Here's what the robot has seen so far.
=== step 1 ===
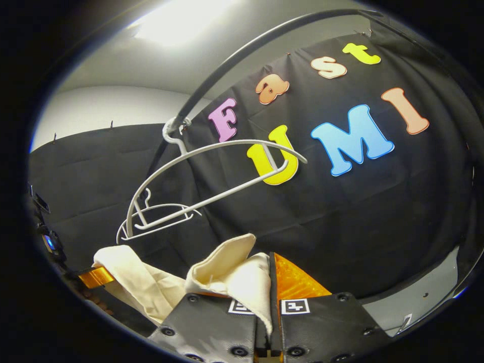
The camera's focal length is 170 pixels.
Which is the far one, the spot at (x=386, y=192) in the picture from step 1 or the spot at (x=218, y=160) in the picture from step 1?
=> The spot at (x=218, y=160) in the picture from step 1.
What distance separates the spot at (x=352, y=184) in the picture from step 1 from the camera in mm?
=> About 603 mm.
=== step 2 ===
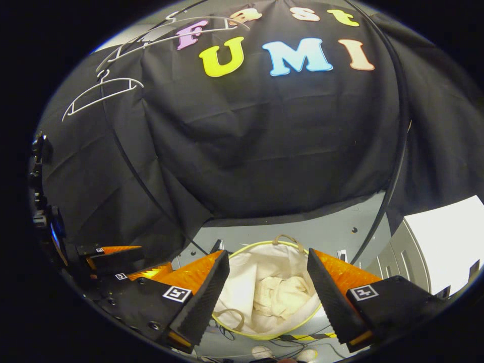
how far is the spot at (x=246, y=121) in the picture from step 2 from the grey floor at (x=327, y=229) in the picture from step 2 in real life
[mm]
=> About 957 mm.
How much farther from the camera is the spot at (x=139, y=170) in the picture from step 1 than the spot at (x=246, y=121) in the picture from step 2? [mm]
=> 194 mm.
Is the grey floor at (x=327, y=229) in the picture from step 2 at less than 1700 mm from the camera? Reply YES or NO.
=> YES.
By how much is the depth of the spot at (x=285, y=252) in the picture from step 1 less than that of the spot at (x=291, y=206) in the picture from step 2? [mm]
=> 310 mm.
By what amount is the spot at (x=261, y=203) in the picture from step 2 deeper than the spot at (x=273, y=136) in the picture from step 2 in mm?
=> About 298 mm.
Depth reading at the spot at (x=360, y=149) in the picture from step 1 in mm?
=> About 574 mm.
